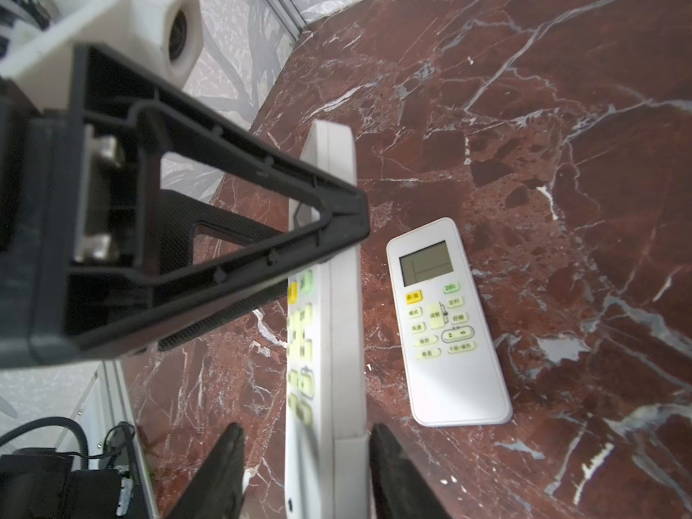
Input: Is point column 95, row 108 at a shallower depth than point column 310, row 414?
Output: Yes.
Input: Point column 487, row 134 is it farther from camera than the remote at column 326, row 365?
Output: Yes.
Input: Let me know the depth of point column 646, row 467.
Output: Approximately 0.16 meters.
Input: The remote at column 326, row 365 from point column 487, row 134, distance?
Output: Approximately 0.25 meters.
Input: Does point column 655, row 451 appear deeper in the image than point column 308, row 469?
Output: Yes.
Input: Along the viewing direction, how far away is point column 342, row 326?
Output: Approximately 0.09 meters.
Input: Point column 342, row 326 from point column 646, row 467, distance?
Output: Approximately 0.17 meters.
